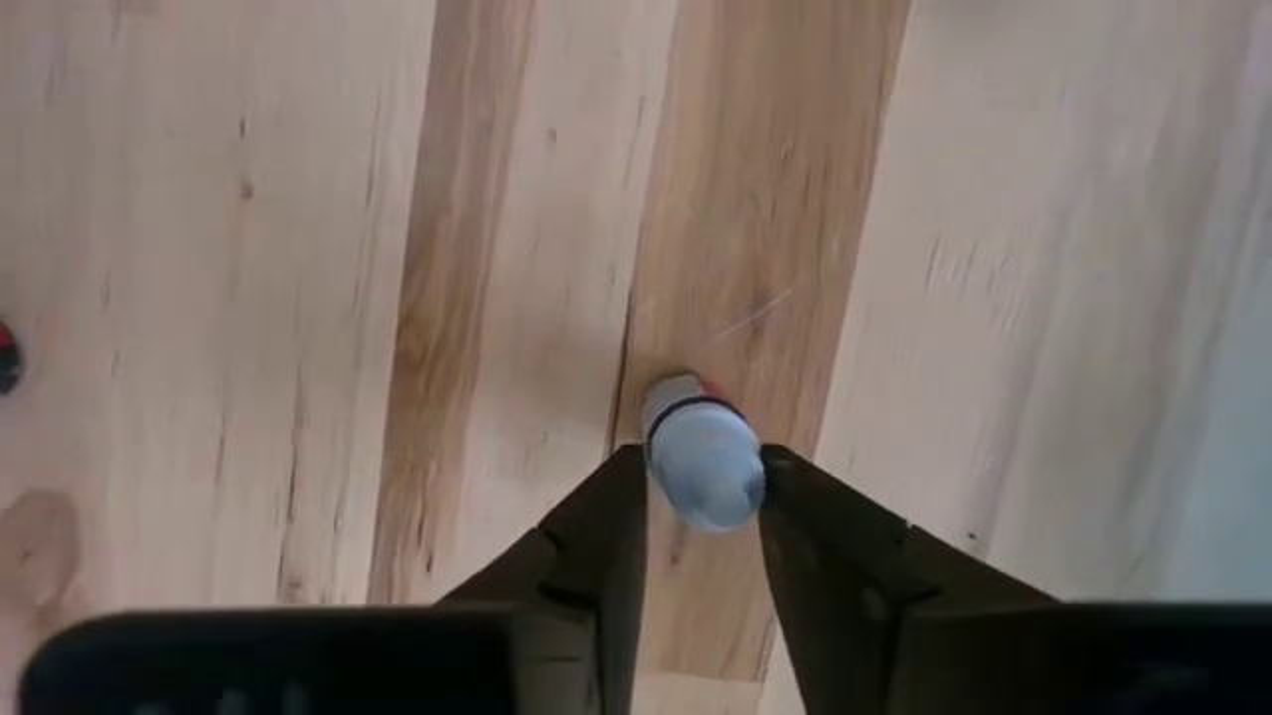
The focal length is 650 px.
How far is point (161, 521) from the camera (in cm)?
12.9
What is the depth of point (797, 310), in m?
0.132
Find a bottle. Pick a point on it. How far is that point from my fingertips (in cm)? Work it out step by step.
Where the fingertips would meet: pixel (706, 469), depth ≈ 10.9 cm
Bottle: pixel (704, 463), depth ≈ 9.2 cm
Forward = object depth - fingertip depth = 9.2 - 10.9 = -1.7 cm
Right of the fingertips ≈ -0.2 cm
Down from the fingertips ≈ -0.4 cm
Distance = sqrt(forward^2 + right^2 + down^2) = sqrt((-1.7)^2 + (-0.2)^2 + (-0.4)^2) = 1.8 cm
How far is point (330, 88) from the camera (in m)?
0.120
